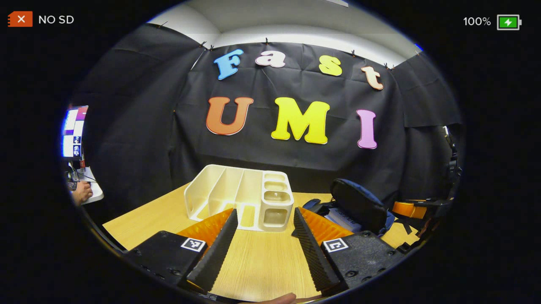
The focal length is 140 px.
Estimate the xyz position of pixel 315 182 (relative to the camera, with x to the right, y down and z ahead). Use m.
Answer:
(0.275, 0.198, 0.756)

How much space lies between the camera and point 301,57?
0.751m

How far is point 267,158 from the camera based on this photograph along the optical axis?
762 mm

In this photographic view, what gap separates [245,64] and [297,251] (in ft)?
3.885

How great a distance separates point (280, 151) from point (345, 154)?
40.6 cm

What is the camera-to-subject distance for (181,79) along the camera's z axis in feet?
2.297

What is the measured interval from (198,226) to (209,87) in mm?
984

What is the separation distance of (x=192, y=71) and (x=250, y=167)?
100.6 centimetres

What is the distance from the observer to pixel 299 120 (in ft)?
2.463

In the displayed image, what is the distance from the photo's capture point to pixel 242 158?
0.765 meters

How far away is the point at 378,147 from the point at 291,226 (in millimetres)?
784

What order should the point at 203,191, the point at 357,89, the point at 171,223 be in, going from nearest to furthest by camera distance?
1. the point at 171,223
2. the point at 203,191
3. the point at 357,89

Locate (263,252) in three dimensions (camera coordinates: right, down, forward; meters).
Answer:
(-0.017, 0.290, 0.257)

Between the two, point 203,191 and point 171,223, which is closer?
point 171,223

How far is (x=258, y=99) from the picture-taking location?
2.504ft

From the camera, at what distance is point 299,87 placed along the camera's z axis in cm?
74.8

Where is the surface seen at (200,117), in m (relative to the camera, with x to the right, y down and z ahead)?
(-0.456, -0.273, 0.765)

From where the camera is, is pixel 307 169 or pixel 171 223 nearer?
pixel 171 223

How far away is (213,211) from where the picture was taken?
1.212 ft

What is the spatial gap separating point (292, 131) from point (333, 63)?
2.461 feet

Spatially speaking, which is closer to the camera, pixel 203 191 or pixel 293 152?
pixel 203 191

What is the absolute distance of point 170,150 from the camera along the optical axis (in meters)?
0.751

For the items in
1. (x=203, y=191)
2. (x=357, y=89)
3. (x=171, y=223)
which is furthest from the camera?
(x=357, y=89)
